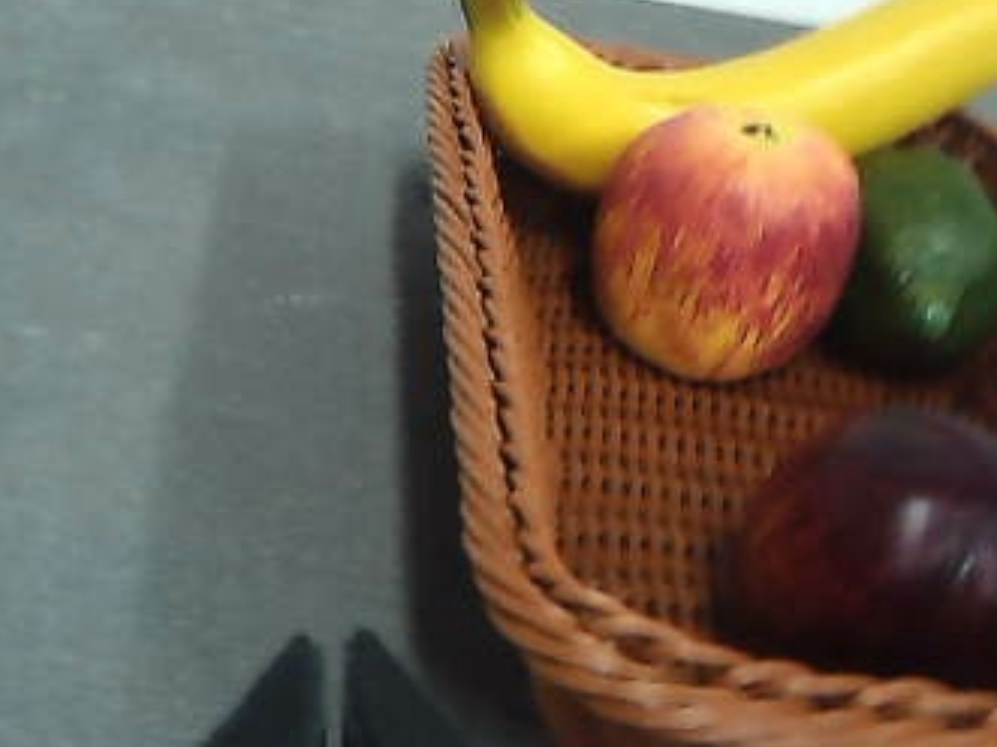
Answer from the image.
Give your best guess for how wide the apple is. 0.069 meters.
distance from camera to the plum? 0.253 meters.
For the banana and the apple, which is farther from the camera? The banana.
